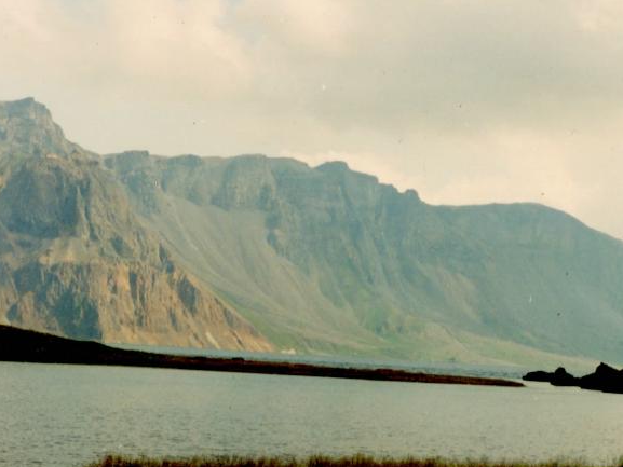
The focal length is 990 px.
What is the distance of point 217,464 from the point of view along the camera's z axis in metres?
43.8

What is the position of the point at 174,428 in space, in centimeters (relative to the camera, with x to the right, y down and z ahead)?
(-1075, 1540, 7888)

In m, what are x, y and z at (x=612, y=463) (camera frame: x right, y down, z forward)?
(18.00, 13.74, 58.01)

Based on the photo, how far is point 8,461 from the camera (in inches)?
2049

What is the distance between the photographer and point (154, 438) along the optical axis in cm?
6942

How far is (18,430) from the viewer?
69875 mm

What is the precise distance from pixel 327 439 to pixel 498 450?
1288 cm

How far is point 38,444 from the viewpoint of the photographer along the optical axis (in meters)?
60.9

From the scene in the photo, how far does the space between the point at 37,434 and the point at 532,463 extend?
3304cm

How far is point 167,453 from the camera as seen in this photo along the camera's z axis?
59.1m

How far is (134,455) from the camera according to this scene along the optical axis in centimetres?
5671

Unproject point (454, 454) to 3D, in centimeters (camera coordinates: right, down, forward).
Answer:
(971, 1505, 6676)

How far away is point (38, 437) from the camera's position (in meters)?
65.8

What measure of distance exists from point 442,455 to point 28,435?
1080 inches

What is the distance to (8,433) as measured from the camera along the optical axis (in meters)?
67.9
